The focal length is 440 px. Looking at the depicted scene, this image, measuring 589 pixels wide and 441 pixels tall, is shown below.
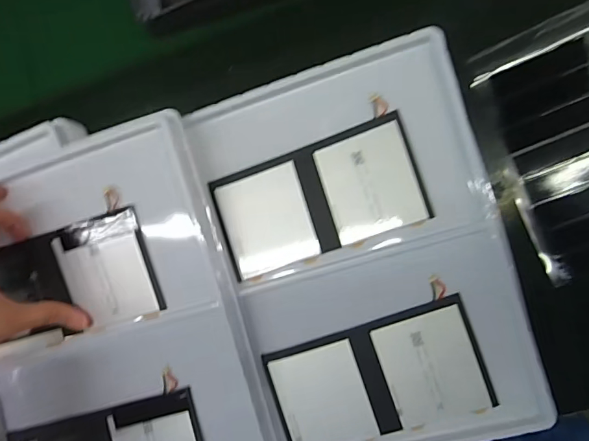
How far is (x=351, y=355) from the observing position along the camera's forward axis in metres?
0.36

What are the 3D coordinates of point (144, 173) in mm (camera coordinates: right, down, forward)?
(-120, -37, 376)

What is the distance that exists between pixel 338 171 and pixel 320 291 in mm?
101

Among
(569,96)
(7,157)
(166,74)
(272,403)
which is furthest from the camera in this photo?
(166,74)

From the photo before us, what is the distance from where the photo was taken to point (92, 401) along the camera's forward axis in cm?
39.4

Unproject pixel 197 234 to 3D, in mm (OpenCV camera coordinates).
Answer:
(-76, 12, 364)

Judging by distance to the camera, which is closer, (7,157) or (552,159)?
(552,159)

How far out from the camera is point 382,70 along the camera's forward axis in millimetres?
351

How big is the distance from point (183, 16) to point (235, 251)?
0.21 meters

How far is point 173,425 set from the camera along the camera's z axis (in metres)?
0.37

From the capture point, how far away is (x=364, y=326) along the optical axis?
1.173 ft

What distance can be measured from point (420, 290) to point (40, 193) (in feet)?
1.08

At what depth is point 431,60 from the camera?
0.34m

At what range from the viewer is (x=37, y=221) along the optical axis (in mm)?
401

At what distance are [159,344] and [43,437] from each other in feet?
0.44

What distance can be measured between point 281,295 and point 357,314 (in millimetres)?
66

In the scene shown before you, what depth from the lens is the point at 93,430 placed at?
15.25 inches

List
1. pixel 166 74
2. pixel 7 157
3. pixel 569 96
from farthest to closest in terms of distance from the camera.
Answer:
pixel 166 74 → pixel 7 157 → pixel 569 96

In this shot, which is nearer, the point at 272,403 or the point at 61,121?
the point at 272,403

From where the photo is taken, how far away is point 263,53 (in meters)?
0.45

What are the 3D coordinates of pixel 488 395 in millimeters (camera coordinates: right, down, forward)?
(152, 138, 327)

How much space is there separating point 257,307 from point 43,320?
16.9cm

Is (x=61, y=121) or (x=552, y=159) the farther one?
(x=61, y=121)
